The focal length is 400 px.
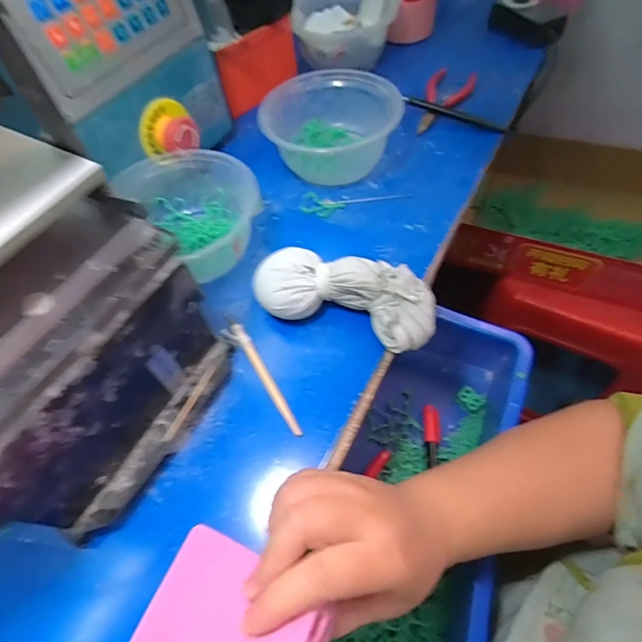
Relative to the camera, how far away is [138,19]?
0.32 m

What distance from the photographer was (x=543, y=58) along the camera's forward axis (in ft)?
1.68

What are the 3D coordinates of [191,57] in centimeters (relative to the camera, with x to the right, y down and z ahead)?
(-12.1, -24.6, 37.4)

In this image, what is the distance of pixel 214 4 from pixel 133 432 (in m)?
0.39

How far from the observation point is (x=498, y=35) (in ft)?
1.74

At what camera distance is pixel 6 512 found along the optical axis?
191mm

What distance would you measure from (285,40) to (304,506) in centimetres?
50.7

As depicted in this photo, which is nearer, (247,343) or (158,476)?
(158,476)

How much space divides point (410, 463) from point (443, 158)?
317 mm

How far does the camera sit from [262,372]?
0.991 feet

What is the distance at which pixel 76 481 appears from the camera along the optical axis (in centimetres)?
23.2

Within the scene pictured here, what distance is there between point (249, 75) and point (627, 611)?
0.55 m

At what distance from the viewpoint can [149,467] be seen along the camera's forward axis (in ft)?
0.87

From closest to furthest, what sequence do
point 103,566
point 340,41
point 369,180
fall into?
point 103,566, point 369,180, point 340,41

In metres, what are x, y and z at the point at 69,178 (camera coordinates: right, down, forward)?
(-0.101, -0.057, 0.161)

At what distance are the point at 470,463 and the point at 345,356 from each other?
0.12 meters

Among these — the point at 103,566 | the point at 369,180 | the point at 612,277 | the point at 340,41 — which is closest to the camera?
the point at 103,566

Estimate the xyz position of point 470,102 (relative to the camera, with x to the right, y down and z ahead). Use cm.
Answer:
(18.3, -26.7, 48.8)

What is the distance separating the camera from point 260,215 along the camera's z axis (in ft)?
1.31

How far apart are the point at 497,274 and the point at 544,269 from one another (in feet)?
0.23

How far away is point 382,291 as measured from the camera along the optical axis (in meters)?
0.29

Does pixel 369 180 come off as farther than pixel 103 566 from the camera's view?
Yes
